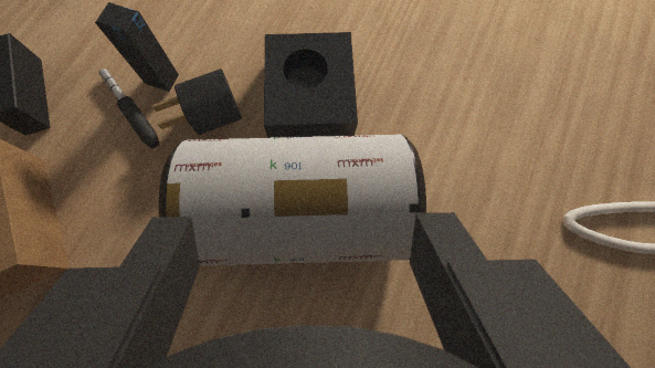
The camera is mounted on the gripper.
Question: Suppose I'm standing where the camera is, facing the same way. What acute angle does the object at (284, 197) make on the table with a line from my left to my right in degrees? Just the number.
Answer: 2

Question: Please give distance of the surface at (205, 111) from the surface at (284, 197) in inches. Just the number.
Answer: 3.4

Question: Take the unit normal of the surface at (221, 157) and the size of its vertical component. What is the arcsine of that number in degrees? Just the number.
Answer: 65

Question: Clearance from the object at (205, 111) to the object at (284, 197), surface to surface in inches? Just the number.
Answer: 0.7

